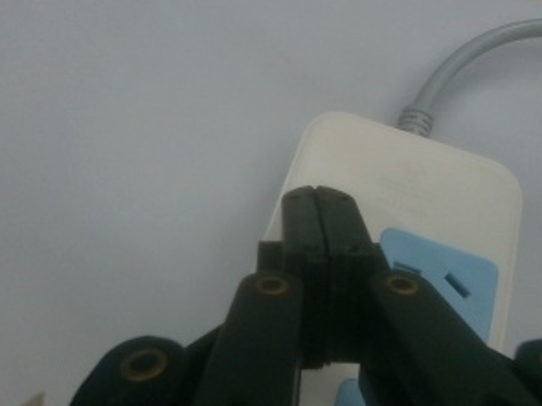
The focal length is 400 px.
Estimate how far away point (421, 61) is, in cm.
17.5
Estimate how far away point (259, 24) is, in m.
0.176
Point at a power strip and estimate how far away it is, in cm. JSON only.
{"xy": [438, 195], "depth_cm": 12.0}
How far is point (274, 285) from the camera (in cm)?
7.2
